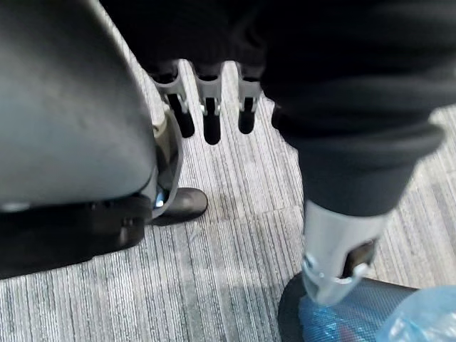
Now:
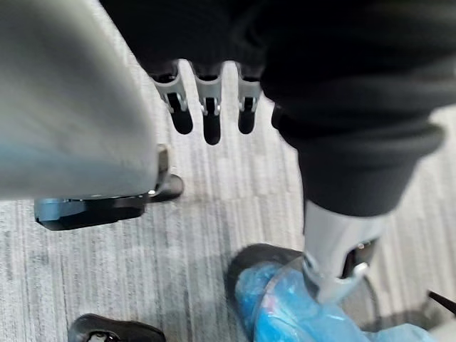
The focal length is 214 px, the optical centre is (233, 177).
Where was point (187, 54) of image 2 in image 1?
on the gripper
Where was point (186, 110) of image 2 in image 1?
on the gripper
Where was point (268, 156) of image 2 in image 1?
hidden
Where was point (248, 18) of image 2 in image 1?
on the gripper
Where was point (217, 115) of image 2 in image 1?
on the gripper
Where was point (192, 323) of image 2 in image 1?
out of view
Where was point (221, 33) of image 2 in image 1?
on the gripper
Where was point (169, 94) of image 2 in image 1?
on the gripper
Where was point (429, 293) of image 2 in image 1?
out of view
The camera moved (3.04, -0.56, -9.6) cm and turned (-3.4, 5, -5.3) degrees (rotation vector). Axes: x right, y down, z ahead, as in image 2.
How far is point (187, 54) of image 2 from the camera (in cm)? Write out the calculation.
In image 1: it moves with the camera, so can't triangulate
Depth by eye: about 6.8 cm
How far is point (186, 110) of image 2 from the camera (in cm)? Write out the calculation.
In image 1: it moves with the camera, so can't triangulate
Depth by eye: about 15.5 cm
